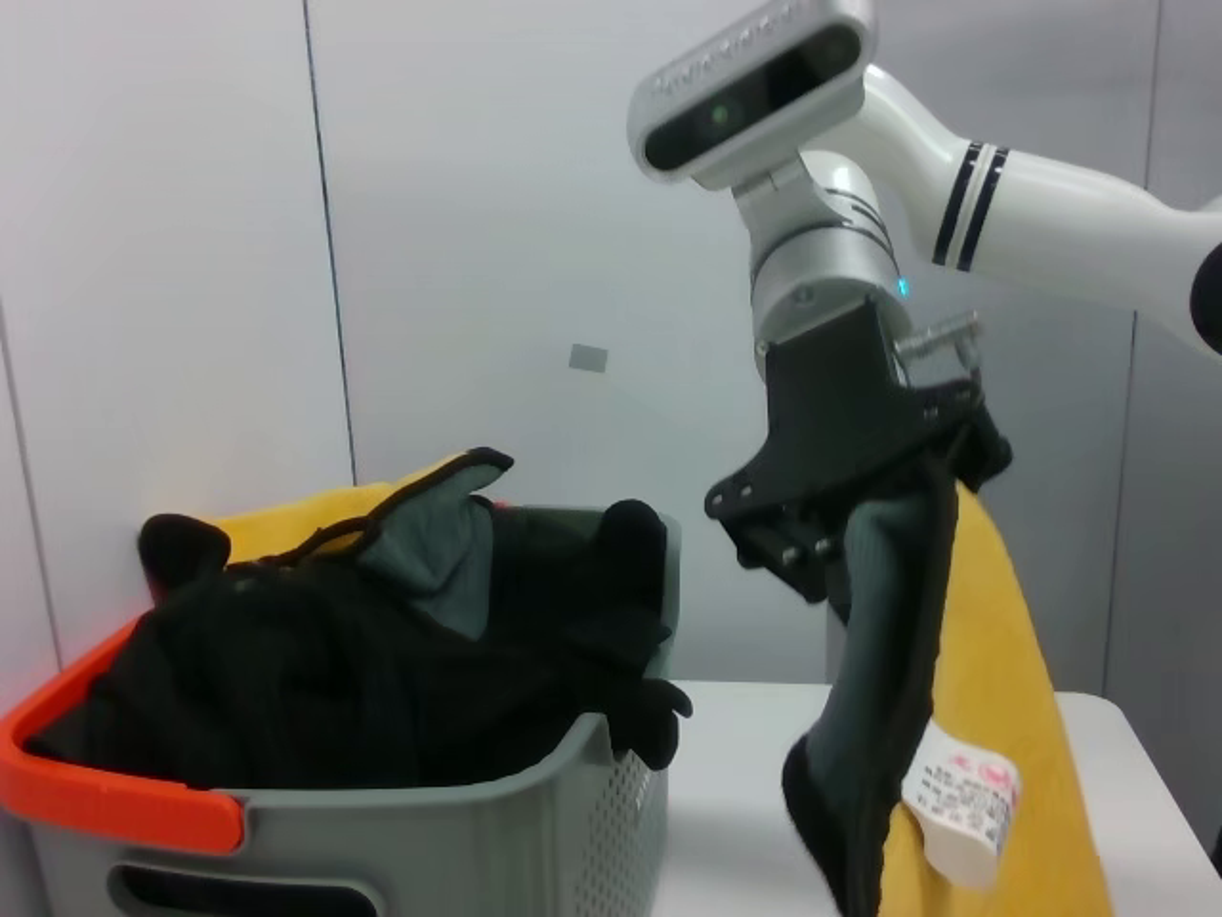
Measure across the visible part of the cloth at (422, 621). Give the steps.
True size ≈ 28.6 cm
Edges: (124, 647), (658, 601)
Apparent size = √((658 - 124)² + (647 - 601)²) = 536 px
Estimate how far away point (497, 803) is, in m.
0.433
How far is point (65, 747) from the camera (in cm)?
47.5
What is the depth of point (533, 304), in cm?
92.3
